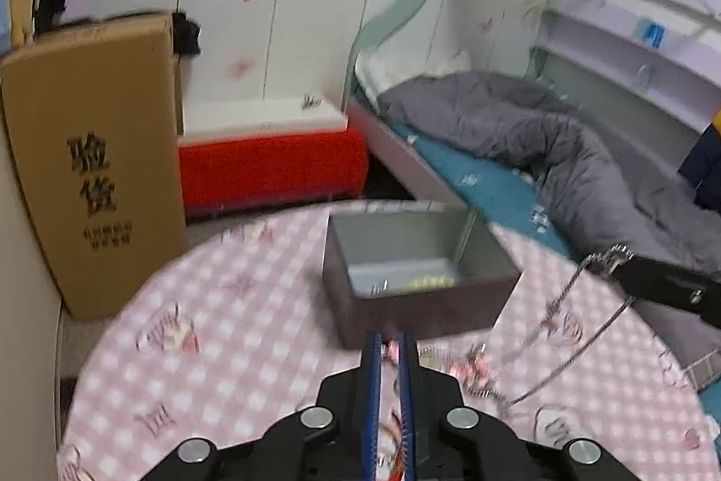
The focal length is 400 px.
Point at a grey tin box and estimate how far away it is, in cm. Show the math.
Position in the image: (373, 256)
Endpoints: (412, 212), (431, 337)
Size in pixels = √((431 - 412)² + (337 - 212)²) = 126 px
Real size ≈ 11.2 cm
Distance from the camera = focal length · real size / size in pixels = 400 · 11.2 / 126 = 35.6 cm
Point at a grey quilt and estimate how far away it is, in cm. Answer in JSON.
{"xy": [604, 190], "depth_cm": 92.2}
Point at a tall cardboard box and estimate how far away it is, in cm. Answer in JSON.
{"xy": [90, 98], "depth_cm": 63.8}
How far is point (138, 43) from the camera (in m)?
0.63
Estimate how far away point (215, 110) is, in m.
1.38
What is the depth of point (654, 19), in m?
1.38
